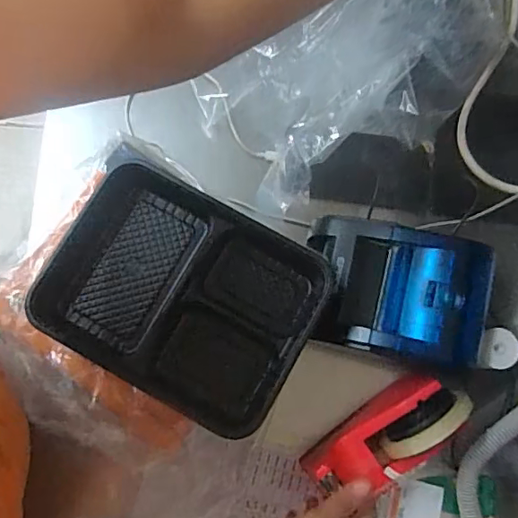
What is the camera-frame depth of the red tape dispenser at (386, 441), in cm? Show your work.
Opposite edges: (324, 487), (449, 388)
Actual span across the line of sight ≈ 14.9 cm
Span in pixels = √((449 - 324)² + (487 - 388)²) = 159 px
Focal length ≈ 520 px
Depth = focal length · actual span / span in pixels = 520 · 14.9 / 159 = 48.7 cm
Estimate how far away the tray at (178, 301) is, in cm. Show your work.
Opposite edges: (63, 235), (295, 362)
Actual span across the line of sight ≈ 23.3 cm
Span in pixels = √((295 - 63)² + (362 - 235)²) = 264 px
Depth = focal length · actual span / span in pixels = 520 · 23.3 / 264 = 45.9 cm
